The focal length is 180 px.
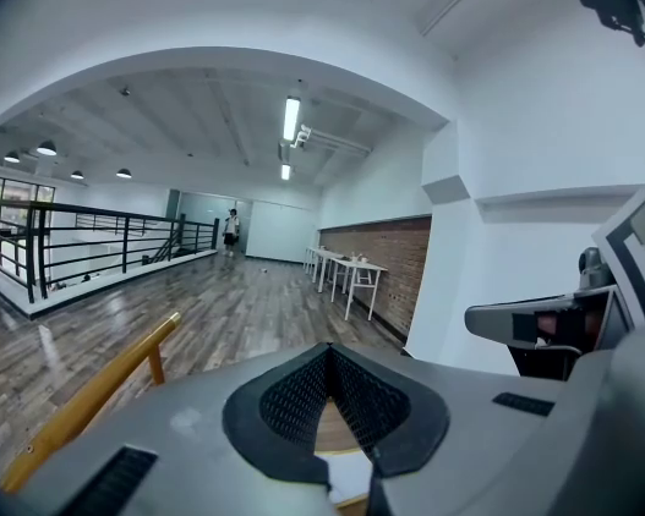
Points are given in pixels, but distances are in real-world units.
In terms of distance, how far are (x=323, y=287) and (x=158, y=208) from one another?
5483 millimetres

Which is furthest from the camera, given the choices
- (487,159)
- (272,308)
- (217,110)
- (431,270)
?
(217,110)

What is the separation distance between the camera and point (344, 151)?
313.7 cm

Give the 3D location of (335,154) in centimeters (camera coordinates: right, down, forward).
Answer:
(29.6, -232.0, 381.9)

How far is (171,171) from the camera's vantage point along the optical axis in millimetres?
4411

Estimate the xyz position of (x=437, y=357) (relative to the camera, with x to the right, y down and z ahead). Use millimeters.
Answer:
(891, 784, 1210)

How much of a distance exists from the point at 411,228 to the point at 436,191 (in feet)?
2.364

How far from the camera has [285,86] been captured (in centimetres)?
204.1

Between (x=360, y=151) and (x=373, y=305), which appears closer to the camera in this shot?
(x=373, y=305)

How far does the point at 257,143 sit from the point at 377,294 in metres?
4.382

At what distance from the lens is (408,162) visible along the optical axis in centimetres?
200.6

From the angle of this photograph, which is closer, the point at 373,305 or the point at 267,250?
the point at 373,305

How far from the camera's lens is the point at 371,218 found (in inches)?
109.21

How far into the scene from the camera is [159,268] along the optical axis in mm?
2813

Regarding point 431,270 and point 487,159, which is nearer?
point 487,159

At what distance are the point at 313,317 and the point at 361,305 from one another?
99.1 cm

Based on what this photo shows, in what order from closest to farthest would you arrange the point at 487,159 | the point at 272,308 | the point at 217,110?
the point at 487,159 < the point at 272,308 < the point at 217,110

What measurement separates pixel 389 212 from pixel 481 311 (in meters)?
2.397

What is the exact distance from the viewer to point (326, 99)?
7.073 ft

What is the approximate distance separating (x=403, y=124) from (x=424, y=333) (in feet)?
8.647

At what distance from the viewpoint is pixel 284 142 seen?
319.2 centimetres

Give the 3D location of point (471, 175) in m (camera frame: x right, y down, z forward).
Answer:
(1.116, -0.617, 1.090)

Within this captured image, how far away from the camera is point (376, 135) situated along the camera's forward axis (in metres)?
2.860
